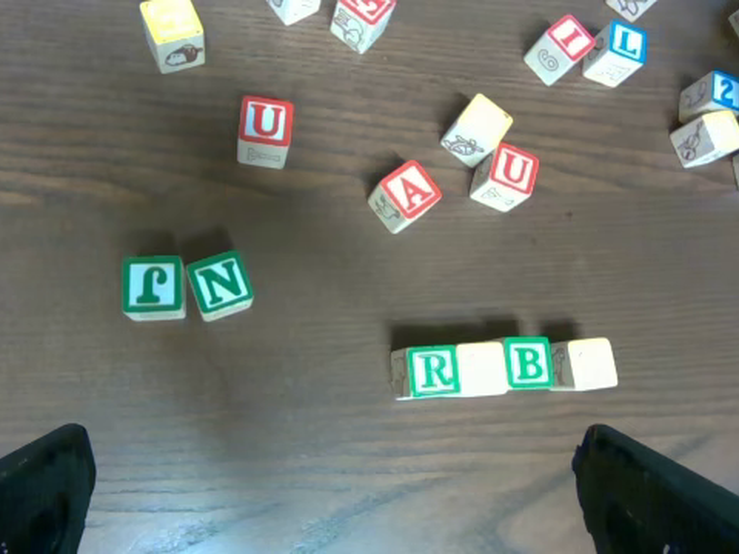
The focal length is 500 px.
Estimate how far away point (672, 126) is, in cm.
39.7
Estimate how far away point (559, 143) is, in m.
0.371
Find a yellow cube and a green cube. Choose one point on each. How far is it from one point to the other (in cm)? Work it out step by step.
Yellow cube: pixel (174, 30), depth ≈ 29.5 cm
Green cube: pixel (219, 274), depth ≈ 26.9 cm
Offset in the image plane ≈ 14.9 cm
Depth offset = 29.5 − 26.9 = 2.6 cm
Total distance = √(offset in the image plane² + depth offset²) = √(14.9² + 2.6²) = 15.1 cm
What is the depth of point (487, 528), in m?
0.298
